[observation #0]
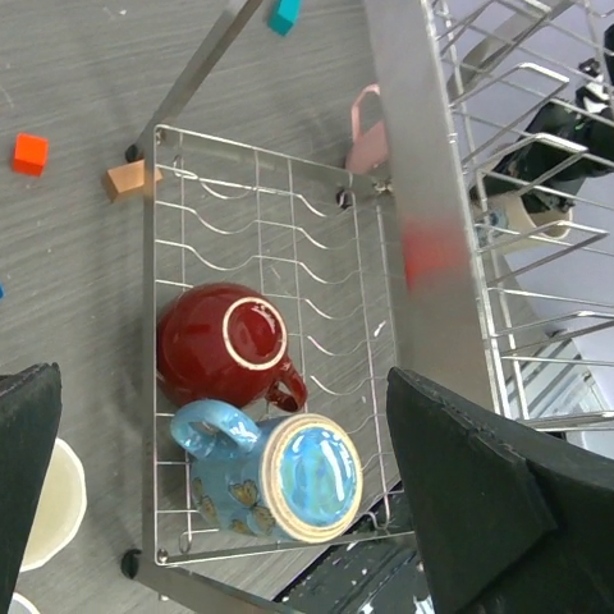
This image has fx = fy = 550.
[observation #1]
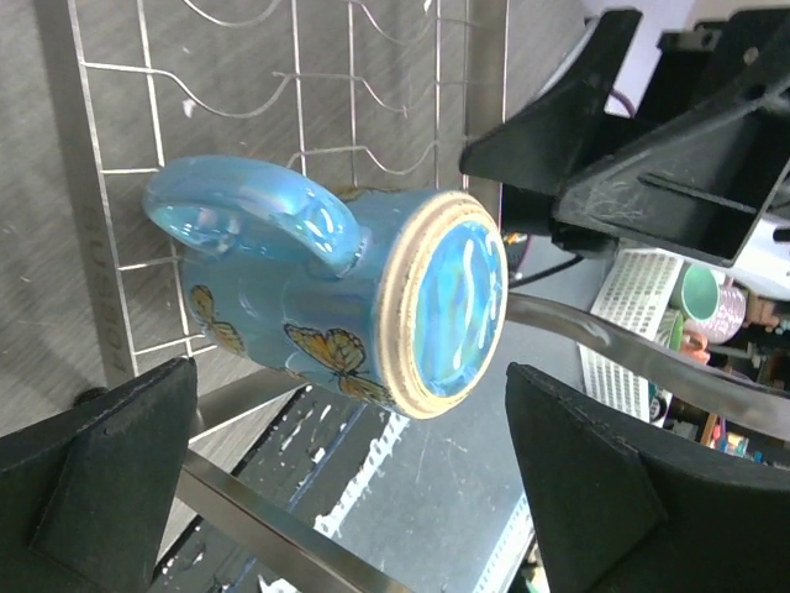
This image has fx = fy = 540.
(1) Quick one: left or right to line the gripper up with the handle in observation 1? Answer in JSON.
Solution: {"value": "left"}
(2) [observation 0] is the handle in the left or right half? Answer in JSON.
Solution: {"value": "left"}
